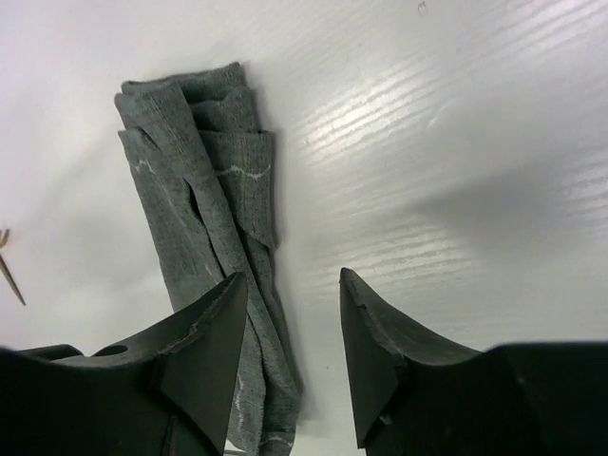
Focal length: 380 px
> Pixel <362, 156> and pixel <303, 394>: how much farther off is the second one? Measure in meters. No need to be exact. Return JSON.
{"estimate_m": 0.08}
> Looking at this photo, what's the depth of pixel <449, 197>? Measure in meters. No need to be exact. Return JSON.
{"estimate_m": 0.17}
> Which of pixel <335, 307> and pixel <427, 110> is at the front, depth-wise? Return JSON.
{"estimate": "pixel <427, 110>"}
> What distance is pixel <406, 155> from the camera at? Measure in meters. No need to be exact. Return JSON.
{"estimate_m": 0.17}
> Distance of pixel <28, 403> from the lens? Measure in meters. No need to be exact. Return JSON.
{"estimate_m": 0.04}
